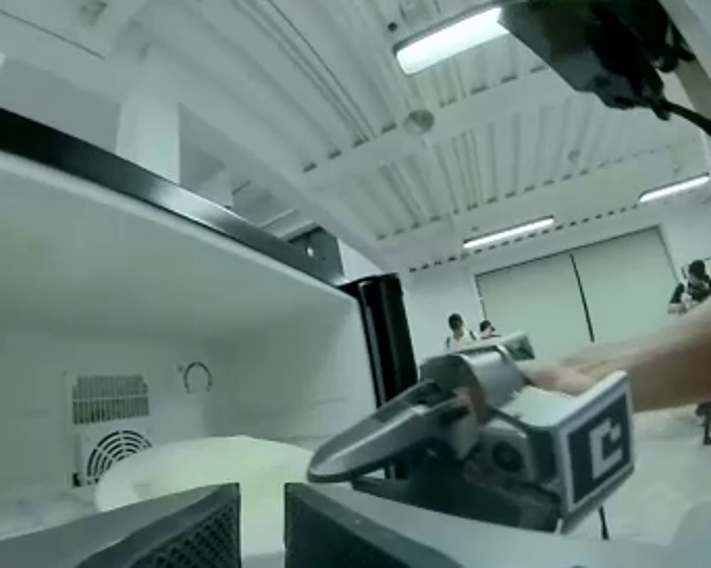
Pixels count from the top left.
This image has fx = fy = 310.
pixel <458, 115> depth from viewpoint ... 3.2m
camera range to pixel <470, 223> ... 6.0m
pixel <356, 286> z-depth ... 0.5m
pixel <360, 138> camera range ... 3.5m
